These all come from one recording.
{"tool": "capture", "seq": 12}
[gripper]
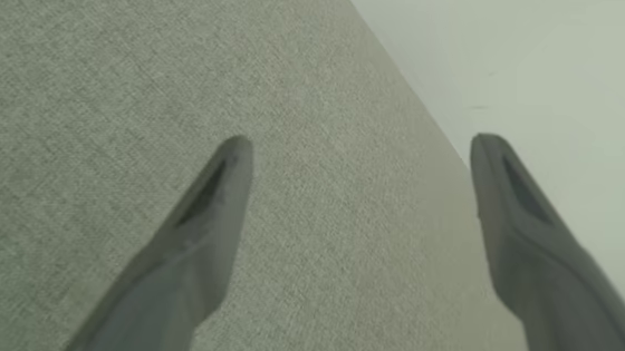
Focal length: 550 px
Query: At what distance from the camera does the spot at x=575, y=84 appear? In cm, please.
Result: 60.8 cm.
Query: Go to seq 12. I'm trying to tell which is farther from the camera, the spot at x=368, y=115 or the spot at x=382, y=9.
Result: The spot at x=382, y=9.
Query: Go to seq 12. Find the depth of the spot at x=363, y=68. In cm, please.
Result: 38.4 cm.
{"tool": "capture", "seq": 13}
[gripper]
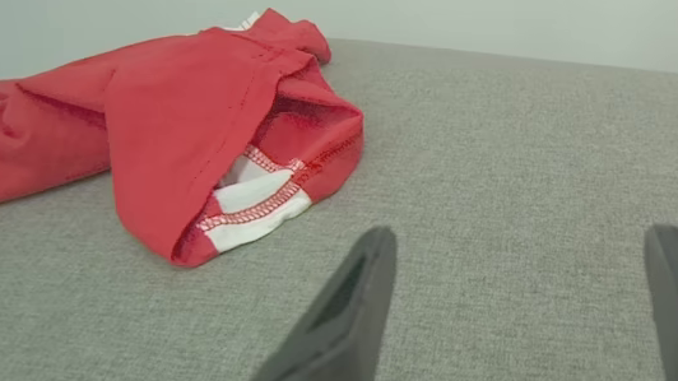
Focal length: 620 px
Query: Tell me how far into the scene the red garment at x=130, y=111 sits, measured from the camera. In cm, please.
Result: 33.1 cm.
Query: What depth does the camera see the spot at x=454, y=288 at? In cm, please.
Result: 24.6 cm.
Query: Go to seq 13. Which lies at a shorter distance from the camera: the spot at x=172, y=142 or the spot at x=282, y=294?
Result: The spot at x=282, y=294.
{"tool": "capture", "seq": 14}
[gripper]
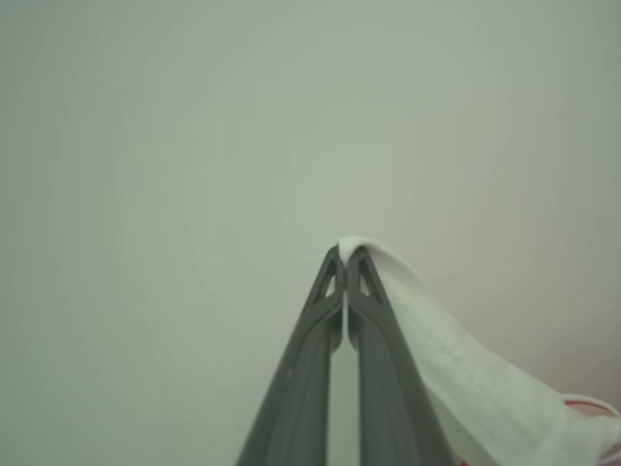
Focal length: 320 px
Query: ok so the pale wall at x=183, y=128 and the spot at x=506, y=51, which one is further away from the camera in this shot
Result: The spot at x=506, y=51.
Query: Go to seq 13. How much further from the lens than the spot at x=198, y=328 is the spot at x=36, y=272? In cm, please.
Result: 4.5 cm.
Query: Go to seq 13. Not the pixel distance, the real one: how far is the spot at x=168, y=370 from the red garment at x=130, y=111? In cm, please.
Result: 14.2 cm.
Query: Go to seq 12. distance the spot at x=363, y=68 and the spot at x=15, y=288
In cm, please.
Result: 27.7 cm.
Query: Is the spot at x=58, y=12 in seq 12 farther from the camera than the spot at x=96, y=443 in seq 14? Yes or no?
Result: No.
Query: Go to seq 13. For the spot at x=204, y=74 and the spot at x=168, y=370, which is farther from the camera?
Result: The spot at x=204, y=74.
